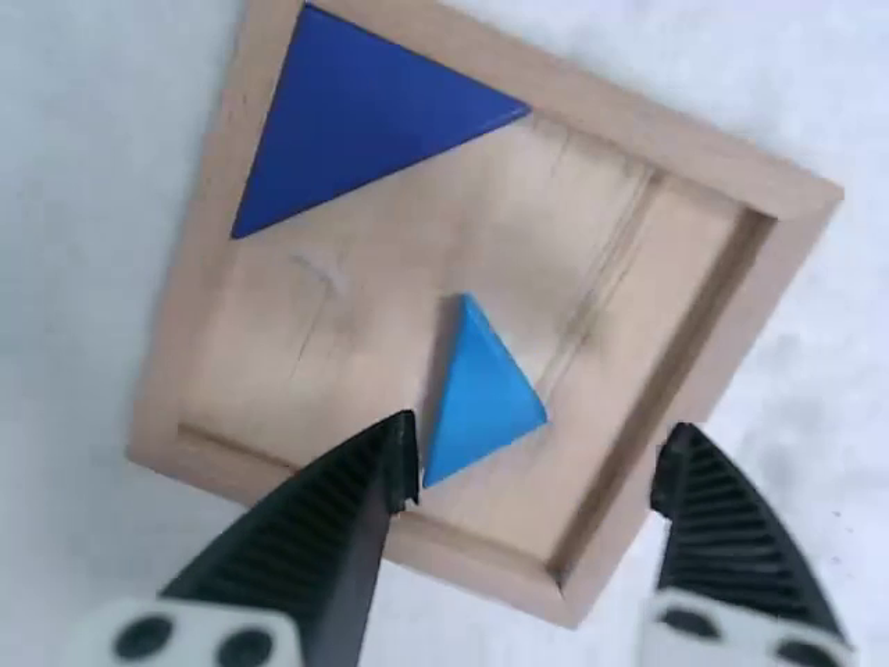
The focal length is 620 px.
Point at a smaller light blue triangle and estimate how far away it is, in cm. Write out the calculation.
Pixel: (489, 406)
Opposite edges: (444, 390), (544, 411)
Apparent span = √((544 − 444)² + (411 − 390)²) = 102 px
True span ≈ 2.3 cm
Depth = focal length × true span ÷ apparent span = 620 × 2.3 ÷ 102 = 14.0 cm
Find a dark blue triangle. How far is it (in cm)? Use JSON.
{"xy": [363, 110], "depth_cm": 11.5}
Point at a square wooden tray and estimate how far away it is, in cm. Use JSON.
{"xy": [628, 242], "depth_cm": 12.8}
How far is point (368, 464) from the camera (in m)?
0.107
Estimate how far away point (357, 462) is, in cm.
10.7
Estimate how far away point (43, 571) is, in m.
0.166
